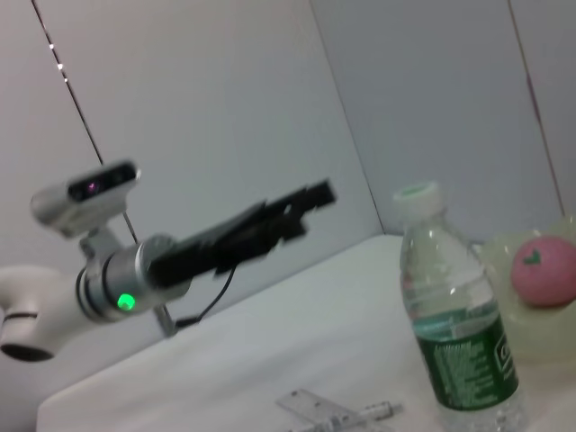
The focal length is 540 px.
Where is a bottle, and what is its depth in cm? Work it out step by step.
Location: (460, 346)
Endpoints: (410, 323), (497, 301)
Span in the image = √((497 − 410)² + (323 − 301)²) = 90 px
Physical span ≈ 5.8 cm
Depth = focal length × physical span / span in the image = 540 × 5.8 / 90 = 34.8 cm
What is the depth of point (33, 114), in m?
0.75
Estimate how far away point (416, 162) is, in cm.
79.7
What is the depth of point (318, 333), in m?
0.66
